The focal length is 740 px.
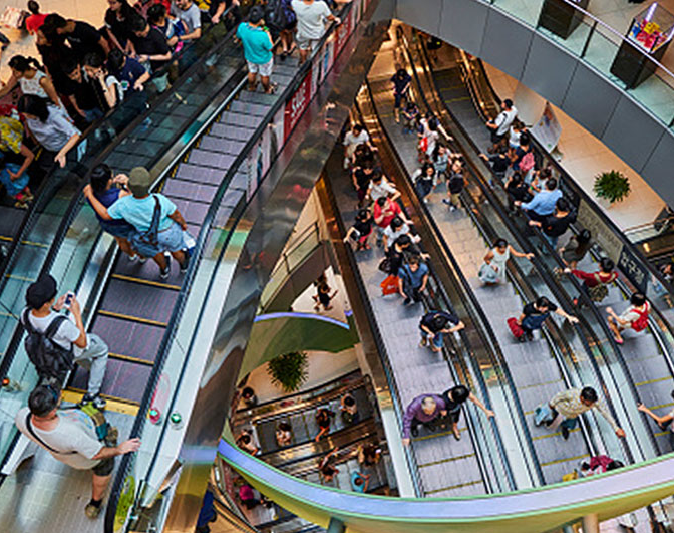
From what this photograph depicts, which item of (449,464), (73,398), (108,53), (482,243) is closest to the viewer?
(73,398)

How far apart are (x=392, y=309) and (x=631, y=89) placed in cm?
528

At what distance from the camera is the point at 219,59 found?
961 centimetres

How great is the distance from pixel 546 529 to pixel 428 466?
2.42 metres

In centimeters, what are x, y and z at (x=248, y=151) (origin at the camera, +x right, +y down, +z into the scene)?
(-94, -122, 778)

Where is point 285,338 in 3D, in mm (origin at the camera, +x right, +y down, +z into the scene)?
(-964, 1347, 13792)

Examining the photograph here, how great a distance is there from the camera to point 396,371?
33.9 ft

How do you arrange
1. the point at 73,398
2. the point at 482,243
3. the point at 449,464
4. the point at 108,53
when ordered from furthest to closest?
the point at 482,243 → the point at 449,464 → the point at 108,53 → the point at 73,398

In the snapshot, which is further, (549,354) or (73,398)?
(549,354)

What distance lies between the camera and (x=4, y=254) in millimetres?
7009

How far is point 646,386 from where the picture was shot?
34.1 feet

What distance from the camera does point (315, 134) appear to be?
10.2 meters

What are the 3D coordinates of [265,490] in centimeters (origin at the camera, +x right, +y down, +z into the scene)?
(-82, 256, 850)

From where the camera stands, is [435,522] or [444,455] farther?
[444,455]

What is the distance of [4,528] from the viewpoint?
5818mm

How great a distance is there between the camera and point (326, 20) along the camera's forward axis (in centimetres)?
954

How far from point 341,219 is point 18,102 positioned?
6376 millimetres

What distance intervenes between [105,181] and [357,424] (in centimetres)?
863

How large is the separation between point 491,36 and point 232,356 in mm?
8776

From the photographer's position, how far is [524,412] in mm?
10181

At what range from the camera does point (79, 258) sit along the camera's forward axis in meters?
6.95

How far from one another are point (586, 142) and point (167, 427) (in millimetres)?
12227

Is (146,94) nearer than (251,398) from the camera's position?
Yes
